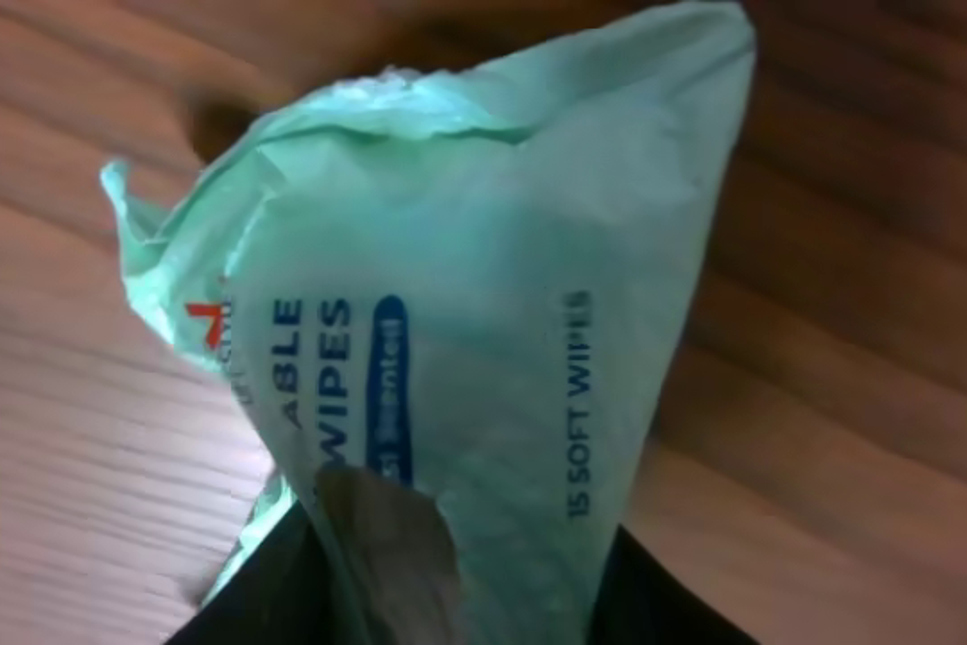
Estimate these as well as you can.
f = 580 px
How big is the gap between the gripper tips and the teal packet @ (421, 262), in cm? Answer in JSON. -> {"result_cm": 4.7}
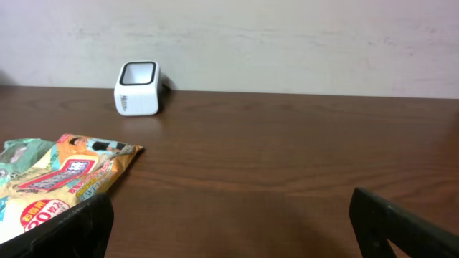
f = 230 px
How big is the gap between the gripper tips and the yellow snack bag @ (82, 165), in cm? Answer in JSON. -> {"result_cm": 30.8}
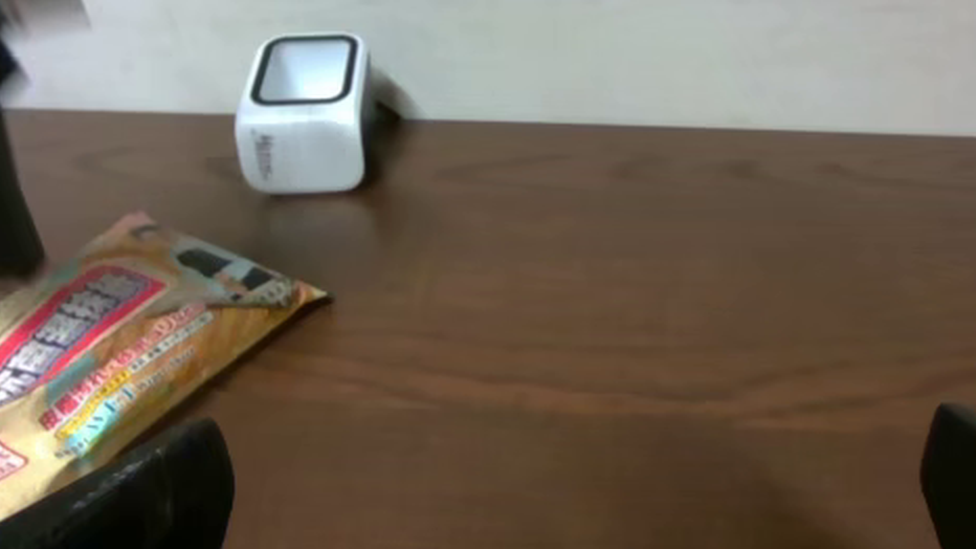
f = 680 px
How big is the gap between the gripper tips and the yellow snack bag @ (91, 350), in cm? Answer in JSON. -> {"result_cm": 30.3}
